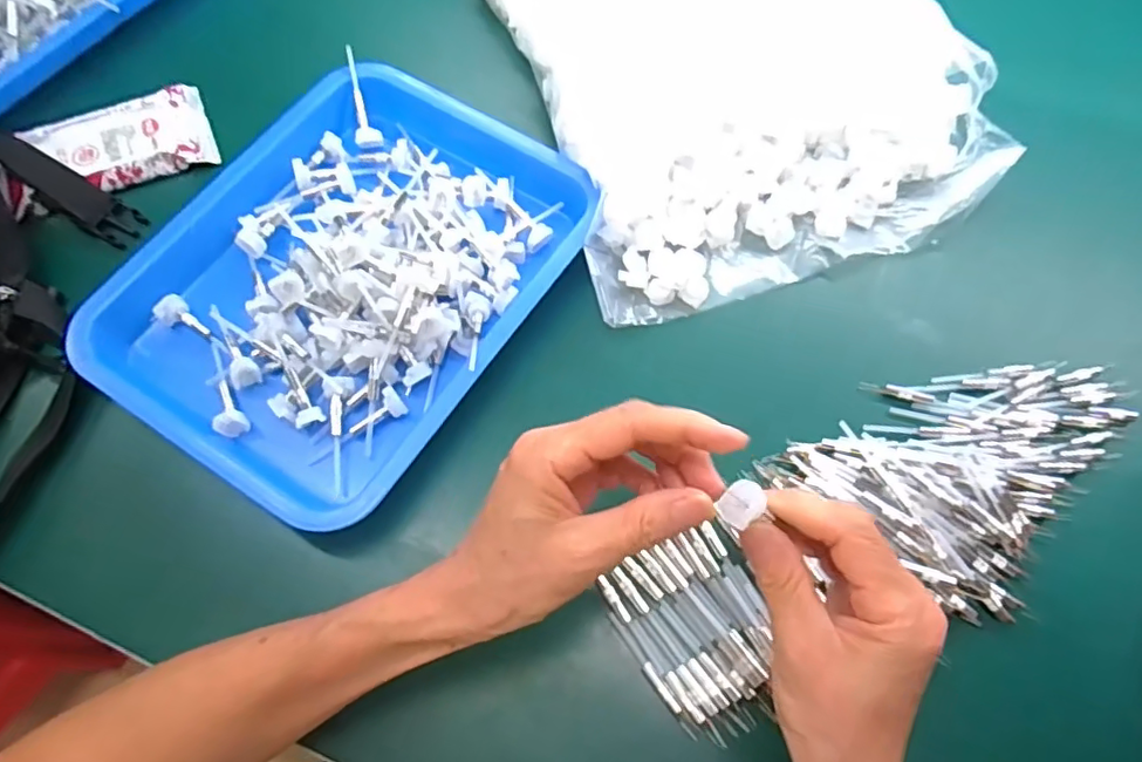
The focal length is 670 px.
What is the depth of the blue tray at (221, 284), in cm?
41.5
